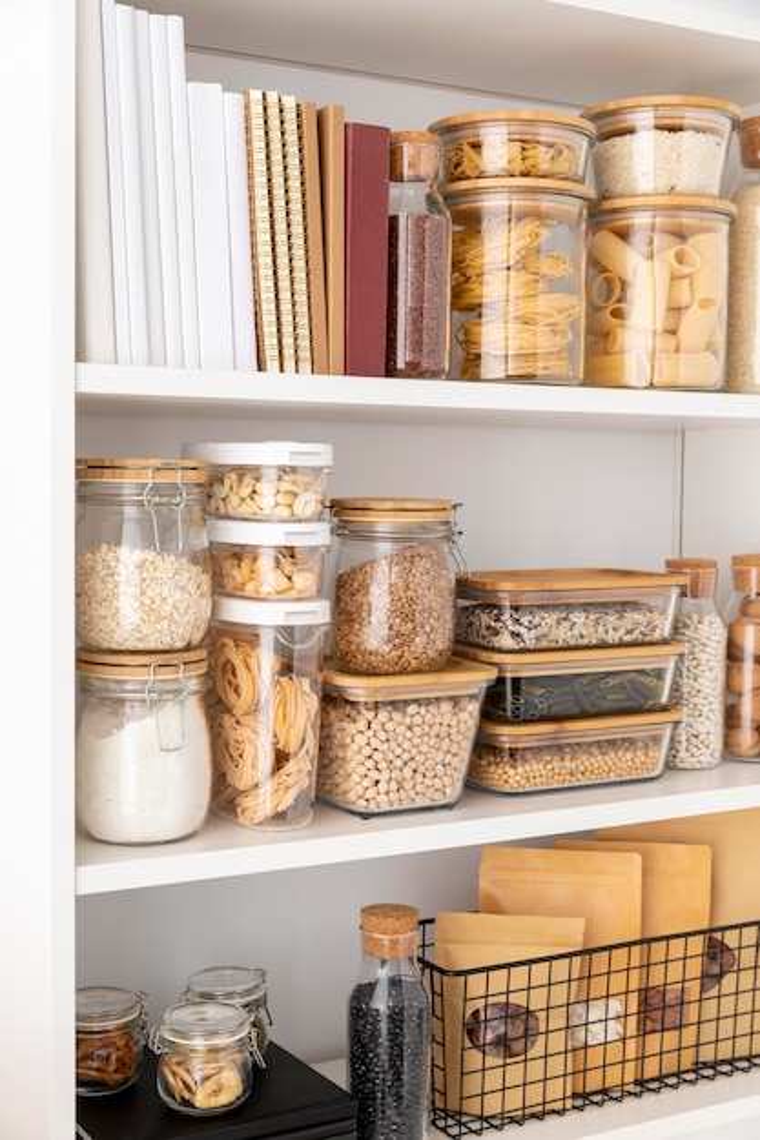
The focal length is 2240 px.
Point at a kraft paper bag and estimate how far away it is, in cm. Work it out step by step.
Location: (602, 929)
Edges: (549, 849), (633, 1082)
Size in pixels = √((633 − 549)² + (1082 − 849)²) = 248 px
True size ≈ 22.8 cm
Depth = focal length × true size / size in pixels = 2240 × 22.8 / 248 = 205.9 cm
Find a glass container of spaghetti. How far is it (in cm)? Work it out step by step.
Location: (267, 709)
Edges: (265, 829), (268, 601)
Size in pixels = √((268 − 265)² + (829 − 601)²) = 228 px
True size ≈ 18.6 cm
Depth = focal length × true size / size in pixels = 2240 × 18.6 / 228 = 182.7 cm
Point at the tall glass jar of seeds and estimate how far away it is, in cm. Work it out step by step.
Location: (418, 259)
Edges: (416, 132), (418, 379)
Size in pixels = √((418 − 416)² + (379 − 132)²) = 247 px
True size ≈ 20.7 cm
Depth = focal length × true size / size in pixels = 2240 × 20.7 / 247 = 187.7 cm
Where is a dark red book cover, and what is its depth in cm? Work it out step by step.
Location: (367, 248)
Edges: (365, 374), (367, 124)
Size in pixels = √((367 − 365)² + (374 − 124)²) = 250 px
True size ≈ 20.5 cm
Depth = focal length × true size / size in pixels = 2240 × 20.5 / 250 = 183.7 cm
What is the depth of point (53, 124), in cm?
167.4
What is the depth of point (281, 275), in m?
1.814
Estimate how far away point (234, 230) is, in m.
1.793
